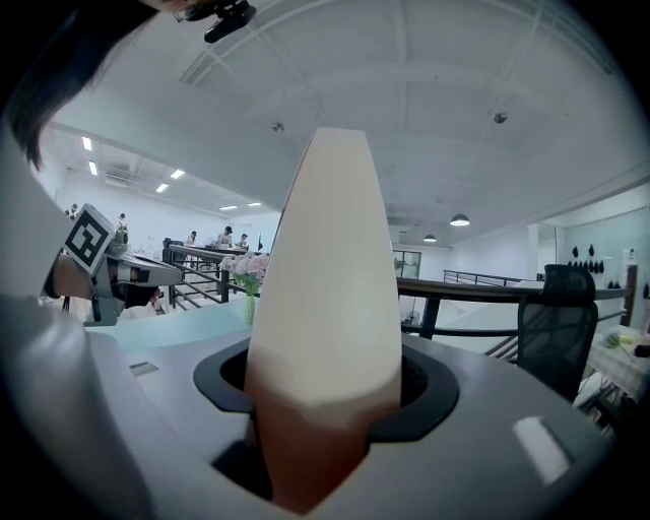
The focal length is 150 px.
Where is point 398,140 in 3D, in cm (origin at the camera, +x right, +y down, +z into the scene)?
(149.6, -232.7, 251.9)

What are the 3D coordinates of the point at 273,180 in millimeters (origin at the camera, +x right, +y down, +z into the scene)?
(-1185, -1721, 3235)

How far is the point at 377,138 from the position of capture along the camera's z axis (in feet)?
8.540

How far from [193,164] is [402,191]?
5.096m

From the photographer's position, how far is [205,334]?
1.428ft

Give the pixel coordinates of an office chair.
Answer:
(557, 316)

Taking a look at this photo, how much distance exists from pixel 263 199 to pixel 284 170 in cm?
86.4

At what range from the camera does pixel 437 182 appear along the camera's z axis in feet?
10.885

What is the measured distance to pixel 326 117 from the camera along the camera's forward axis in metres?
2.165

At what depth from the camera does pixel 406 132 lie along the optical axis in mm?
2262

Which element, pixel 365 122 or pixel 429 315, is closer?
pixel 429 315

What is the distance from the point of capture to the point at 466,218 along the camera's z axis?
2945mm

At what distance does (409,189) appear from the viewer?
3.978 meters

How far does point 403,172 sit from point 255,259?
420.6 cm

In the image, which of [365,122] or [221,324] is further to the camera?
[365,122]

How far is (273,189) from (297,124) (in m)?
1.648

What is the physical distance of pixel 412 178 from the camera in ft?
11.491
